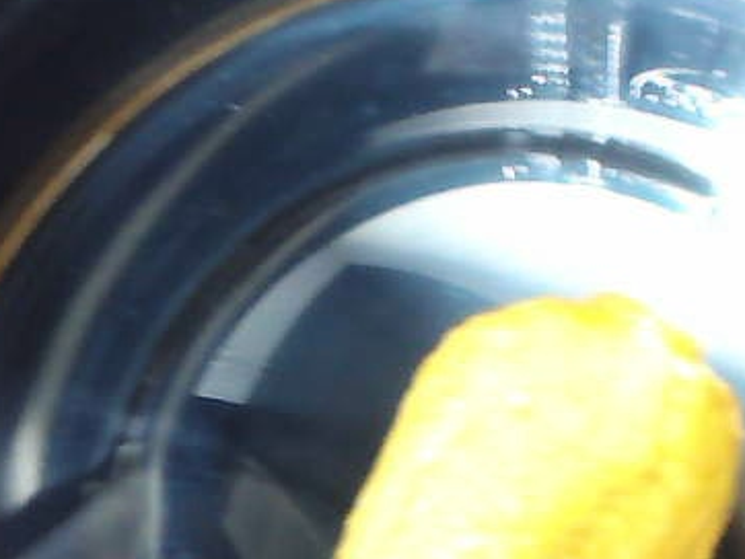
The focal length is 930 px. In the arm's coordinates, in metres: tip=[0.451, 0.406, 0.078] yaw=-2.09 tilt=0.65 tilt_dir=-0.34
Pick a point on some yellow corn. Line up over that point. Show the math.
Yellow corn: pixel (536, 486)
Where the gripper would land: (447, 473)
Error right in the picture ≈ 0.014 m
Error up in the picture ≈ -0.002 m
Picture right, in the arm's axes = (cos(yaw), sin(yaw)) = (cos(-2.09), sin(-2.09)) = (-0.496, -0.868)
Picture up, in the arm's axes = (-sin(yaw), cos(yaw)) = (0.868, -0.496)
Move = error right · picture right + error up · picture up = 0.014 · (-0.496, -0.868) + (-0.002) · (0.868, -0.496) = (-0.009, -0.011) m
Goal = tip + move = (0.451, 0.406) + (-0.009, -0.011) = (0.442, 0.395) m
Distance to move = √((-0.009)² + (-0.011)²) = 0.014 m
Already lined up (within 0.02 m)? 0.014 < 0.02, so yes
